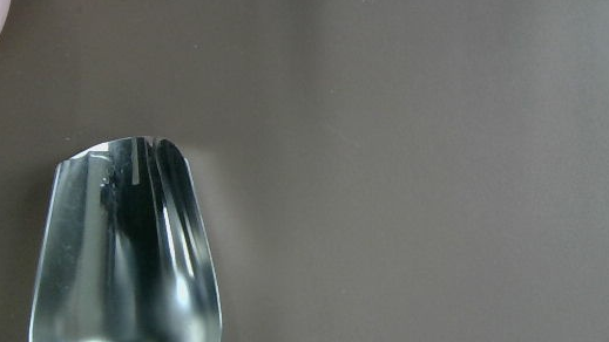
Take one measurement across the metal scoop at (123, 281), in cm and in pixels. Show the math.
Real span ≈ 9.1 cm
Opposite edges: (35, 281), (216, 281)
Apparent span = 216 - 35 = 181 px
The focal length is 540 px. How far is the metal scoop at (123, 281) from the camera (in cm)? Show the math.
Depth = focal length * real span / apparent span = 540 * 9.1 / 181 = 27.1 cm
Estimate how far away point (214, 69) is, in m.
0.300
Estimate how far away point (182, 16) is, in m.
0.298
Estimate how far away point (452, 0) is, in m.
0.298
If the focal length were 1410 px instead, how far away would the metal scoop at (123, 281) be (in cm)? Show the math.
Depth = focal length * real span / apparent span = 1410 * 9.1 / 181 = 70.9 cm
